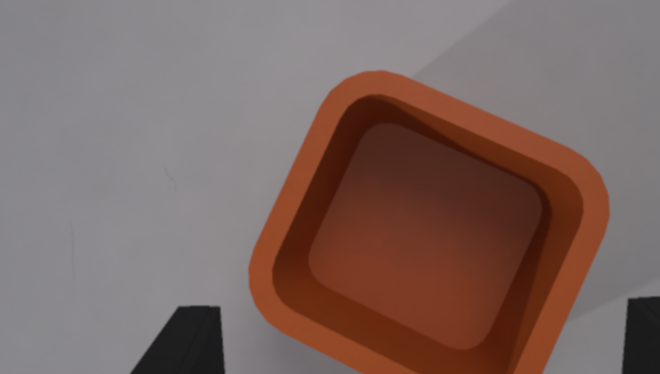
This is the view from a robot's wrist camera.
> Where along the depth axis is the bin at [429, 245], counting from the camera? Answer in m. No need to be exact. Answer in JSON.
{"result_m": 0.27}
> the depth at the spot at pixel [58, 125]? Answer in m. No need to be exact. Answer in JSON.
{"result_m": 0.30}
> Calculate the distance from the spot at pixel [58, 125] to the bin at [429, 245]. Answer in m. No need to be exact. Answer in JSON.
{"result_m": 0.18}
